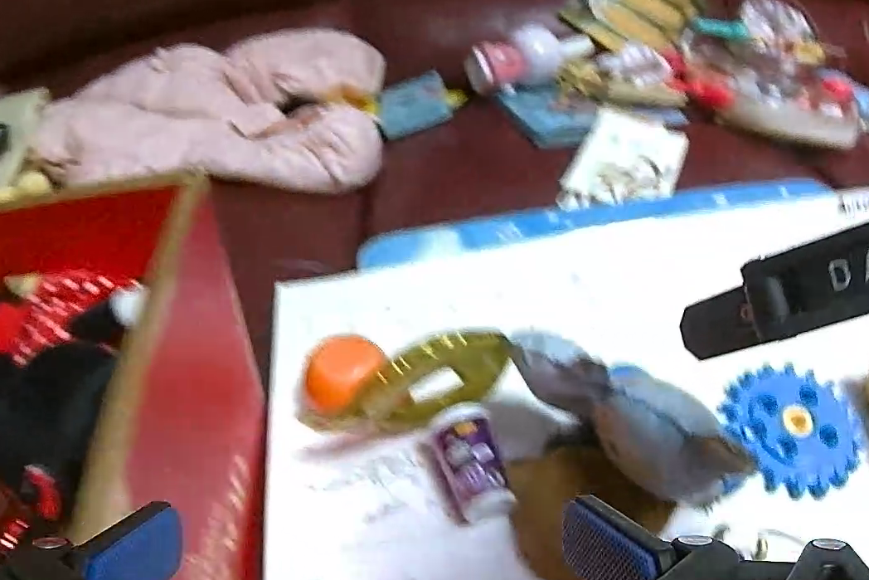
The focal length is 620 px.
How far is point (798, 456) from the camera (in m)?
0.359
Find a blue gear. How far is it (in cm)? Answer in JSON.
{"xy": [794, 421], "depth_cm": 37.8}
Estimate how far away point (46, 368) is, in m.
0.301
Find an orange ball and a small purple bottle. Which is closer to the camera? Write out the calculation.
Orange ball: pixel (342, 367), depth ~ 44.4 cm
Small purple bottle: pixel (471, 463), depth ~ 38.2 cm
Depths: 38.2 < 44.4
Answer: small purple bottle
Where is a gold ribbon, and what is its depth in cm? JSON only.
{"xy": [434, 367], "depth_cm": 35.7}
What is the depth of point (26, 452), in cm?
27.7
